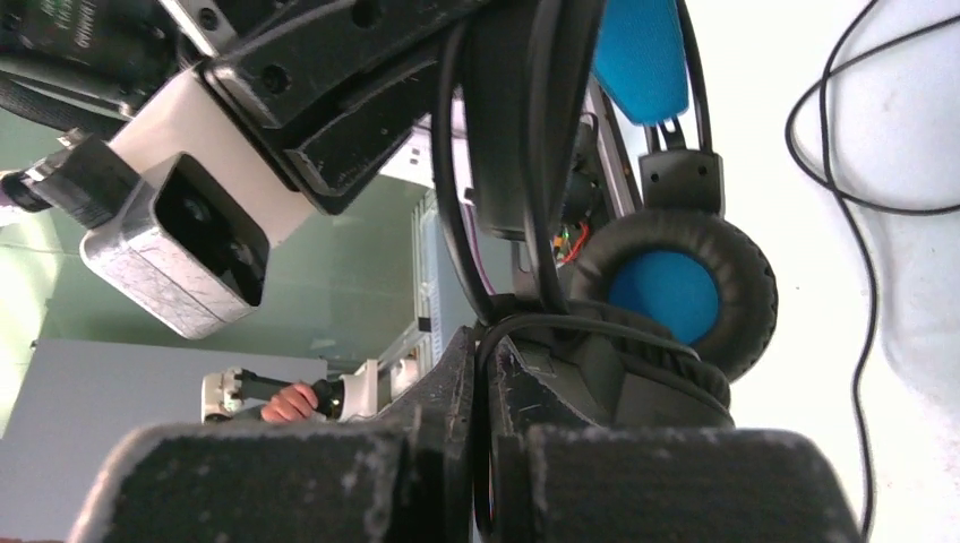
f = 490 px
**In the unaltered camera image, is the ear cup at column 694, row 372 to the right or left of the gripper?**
right

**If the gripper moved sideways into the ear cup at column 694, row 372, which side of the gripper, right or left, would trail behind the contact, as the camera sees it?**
left

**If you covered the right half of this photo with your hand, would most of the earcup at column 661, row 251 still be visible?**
no

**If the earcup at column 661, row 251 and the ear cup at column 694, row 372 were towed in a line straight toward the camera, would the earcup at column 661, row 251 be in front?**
no

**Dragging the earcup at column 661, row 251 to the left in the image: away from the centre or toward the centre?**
toward the centre

